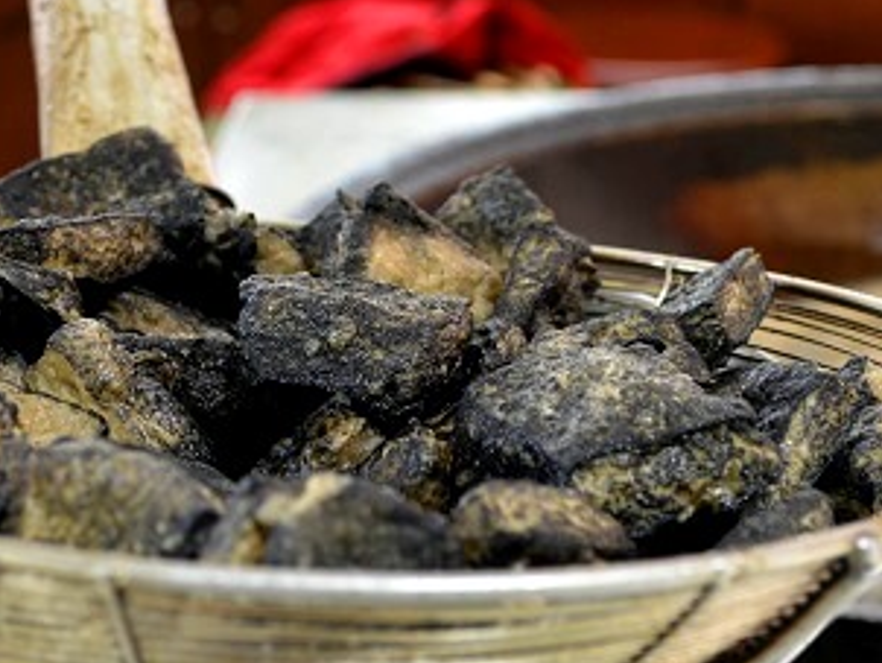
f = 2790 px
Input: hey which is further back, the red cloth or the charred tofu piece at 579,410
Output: The red cloth.
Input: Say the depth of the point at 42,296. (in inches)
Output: About 19.6 inches.
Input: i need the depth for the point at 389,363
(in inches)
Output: About 18.8 inches.
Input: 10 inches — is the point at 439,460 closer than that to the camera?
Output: No.
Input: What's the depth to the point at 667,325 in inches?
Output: About 19.9 inches.
